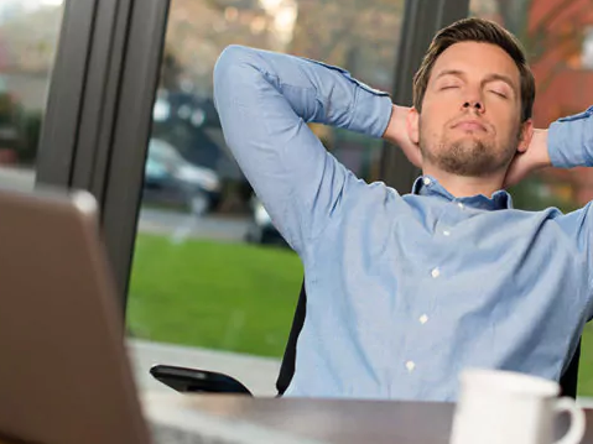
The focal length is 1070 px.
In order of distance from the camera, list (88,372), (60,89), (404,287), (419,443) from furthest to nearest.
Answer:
(60,89) → (404,287) → (419,443) → (88,372)

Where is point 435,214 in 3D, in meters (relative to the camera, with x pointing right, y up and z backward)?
(0.28, 0.01, -2.12)

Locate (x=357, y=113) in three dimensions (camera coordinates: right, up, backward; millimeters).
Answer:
(136, 244, -2378)

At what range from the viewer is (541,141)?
2303 millimetres

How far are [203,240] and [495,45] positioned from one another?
1.09 meters

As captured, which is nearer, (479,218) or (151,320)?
(479,218)

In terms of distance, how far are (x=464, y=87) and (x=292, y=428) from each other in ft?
4.19

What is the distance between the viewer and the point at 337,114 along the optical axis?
239cm

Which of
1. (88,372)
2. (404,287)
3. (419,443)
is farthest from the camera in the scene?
(404,287)

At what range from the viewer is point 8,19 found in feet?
9.09

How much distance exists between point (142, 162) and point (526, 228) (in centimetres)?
112

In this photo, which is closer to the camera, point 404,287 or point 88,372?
point 88,372

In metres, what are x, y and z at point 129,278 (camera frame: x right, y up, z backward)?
(-0.44, -0.15, -2.86)

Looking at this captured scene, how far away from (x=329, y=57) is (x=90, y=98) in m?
0.68

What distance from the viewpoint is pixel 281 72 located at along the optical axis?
7.55 feet

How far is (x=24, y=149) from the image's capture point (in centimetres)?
280

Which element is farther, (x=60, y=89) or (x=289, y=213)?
(x=60, y=89)

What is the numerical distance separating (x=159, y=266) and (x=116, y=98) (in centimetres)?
49

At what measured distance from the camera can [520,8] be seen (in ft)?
10.1

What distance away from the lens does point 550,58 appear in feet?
10.2

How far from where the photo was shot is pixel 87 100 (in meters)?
2.74

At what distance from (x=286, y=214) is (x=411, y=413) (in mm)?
938

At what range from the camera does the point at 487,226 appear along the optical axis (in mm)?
2063
